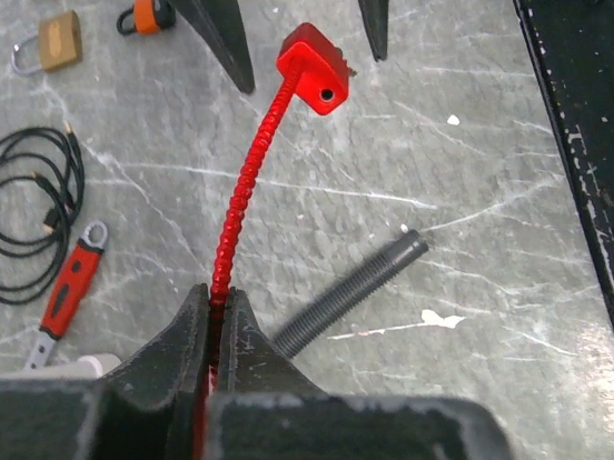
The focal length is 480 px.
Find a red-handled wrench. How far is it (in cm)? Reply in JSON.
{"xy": [79, 269], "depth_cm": 51.3}
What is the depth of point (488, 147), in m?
0.41
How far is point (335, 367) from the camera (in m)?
0.43
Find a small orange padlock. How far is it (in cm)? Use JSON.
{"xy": [148, 18], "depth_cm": 53.1}
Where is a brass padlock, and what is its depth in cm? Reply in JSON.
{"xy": [59, 30], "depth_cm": 57.6}
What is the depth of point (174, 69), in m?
0.53
